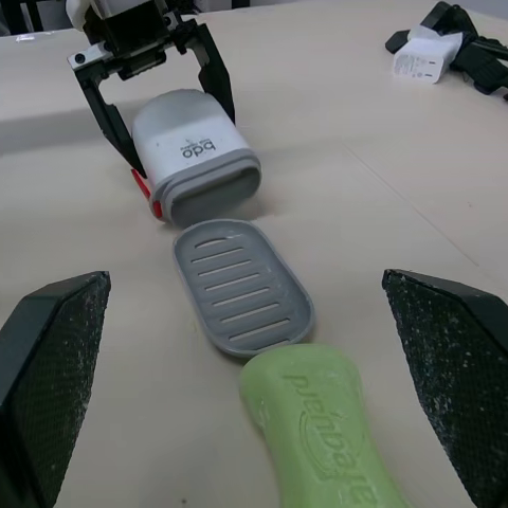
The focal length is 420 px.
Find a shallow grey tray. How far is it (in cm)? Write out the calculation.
Pixel: (252, 306)
Endpoints: (194, 305), (287, 266)
Span in pixels = √((287 - 194)² + (305 - 266)²) = 101 px
Actual span ≈ 5.6 cm
Depth = focal length · actual span / span in pixels = 420 · 5.6 / 101 = 23.3 cm
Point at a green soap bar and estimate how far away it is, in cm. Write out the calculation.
Pixel: (302, 391)
Endpoints: (271, 454), (365, 419)
Span in pixels = √((365 - 271)² + (454 - 419)²) = 100 px
Actual span ≈ 3.6 cm
Depth = focal length · actual span / span in pixels = 420 · 3.6 / 100 = 15.1 cm
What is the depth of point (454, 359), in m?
0.075
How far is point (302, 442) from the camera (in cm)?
14.0
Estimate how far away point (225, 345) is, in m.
0.199
